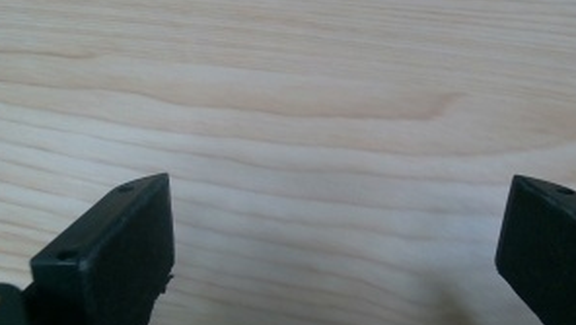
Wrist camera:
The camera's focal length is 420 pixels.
camera to the surface at (129,113) distance pls -> 148 millimetres
camera to the surface at (341,119) distance pls -> 143 millimetres
camera to the surface at (191,139) distance pls -> 141 millimetres
camera to the surface at (469,263) distance pls -> 117 millimetres
camera to the surface at (32,123) distance pls -> 147 millimetres
